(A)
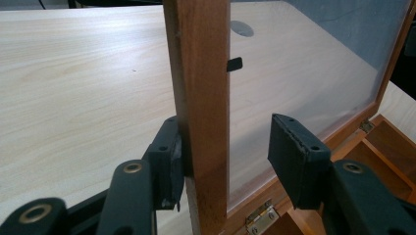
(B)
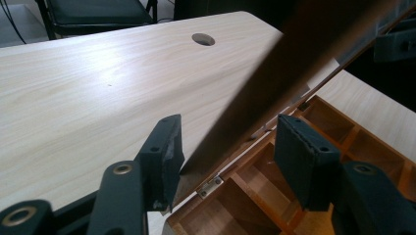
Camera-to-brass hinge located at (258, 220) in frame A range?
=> 119 mm
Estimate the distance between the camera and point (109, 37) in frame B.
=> 366 mm
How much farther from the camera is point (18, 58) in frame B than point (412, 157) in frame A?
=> 62 mm
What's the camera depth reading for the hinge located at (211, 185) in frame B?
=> 171 mm
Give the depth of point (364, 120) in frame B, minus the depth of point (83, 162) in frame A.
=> 209 mm
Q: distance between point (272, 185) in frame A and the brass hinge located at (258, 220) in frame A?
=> 23 mm
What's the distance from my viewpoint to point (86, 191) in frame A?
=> 159 mm
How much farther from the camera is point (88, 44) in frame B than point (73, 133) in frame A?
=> 159 mm
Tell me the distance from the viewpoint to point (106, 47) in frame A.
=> 255 mm
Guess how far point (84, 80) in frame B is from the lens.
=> 286 mm
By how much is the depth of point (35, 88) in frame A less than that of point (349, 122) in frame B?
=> 78 mm
